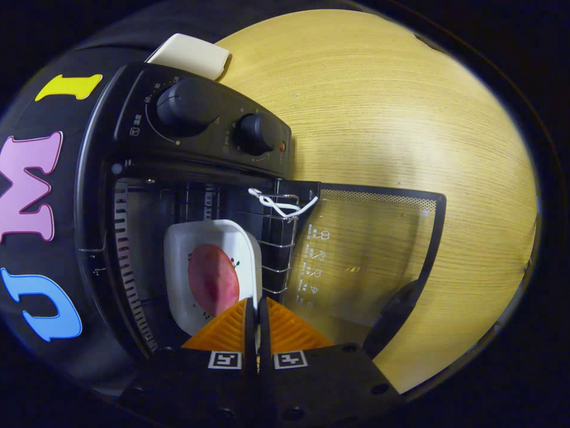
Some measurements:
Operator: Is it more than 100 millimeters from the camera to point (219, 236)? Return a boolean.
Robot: True
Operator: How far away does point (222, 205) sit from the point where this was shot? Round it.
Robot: 23 centimeters.
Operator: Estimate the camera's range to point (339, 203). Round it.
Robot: 19 centimeters.
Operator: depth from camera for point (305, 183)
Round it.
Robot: 17 centimeters.
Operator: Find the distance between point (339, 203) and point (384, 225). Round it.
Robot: 5 centimeters.
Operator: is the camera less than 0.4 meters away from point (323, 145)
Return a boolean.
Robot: True
